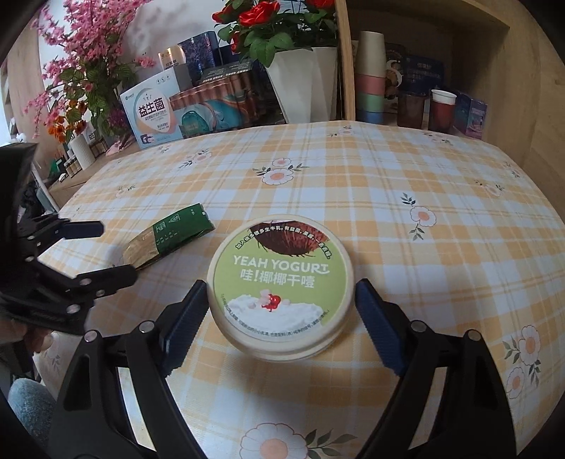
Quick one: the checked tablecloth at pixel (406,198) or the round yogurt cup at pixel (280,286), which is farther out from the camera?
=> The checked tablecloth is the farther one.
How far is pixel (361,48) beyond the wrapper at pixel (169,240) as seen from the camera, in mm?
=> 112 mm behind.
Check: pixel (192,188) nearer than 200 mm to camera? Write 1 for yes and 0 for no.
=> 0
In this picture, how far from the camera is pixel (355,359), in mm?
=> 109 mm or so.
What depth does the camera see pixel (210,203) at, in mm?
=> Around 245 mm.
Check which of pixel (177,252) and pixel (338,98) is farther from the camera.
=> Looks like pixel (338,98).
